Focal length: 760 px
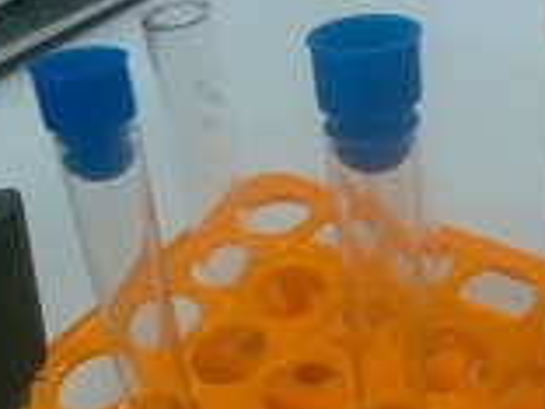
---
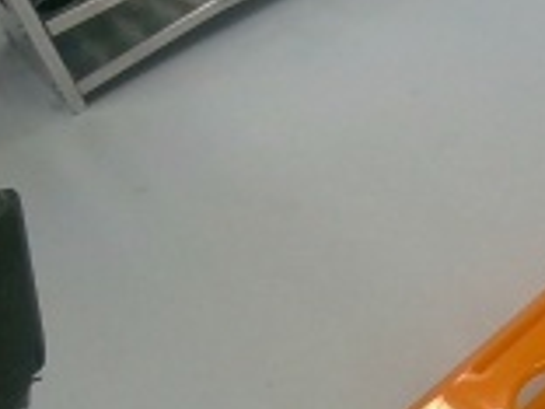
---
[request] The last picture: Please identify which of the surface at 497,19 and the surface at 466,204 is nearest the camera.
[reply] the surface at 466,204
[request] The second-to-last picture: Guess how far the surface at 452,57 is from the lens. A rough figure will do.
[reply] 35 centimetres
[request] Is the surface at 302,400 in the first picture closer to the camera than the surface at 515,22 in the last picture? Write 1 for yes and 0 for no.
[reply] 1
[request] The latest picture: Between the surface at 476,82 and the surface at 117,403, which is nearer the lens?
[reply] the surface at 117,403
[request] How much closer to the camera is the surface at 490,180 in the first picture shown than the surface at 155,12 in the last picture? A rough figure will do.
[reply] 8 centimetres
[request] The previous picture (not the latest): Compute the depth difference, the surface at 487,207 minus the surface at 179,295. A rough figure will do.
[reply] 7 centimetres
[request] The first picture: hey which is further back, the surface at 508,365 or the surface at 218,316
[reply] the surface at 218,316
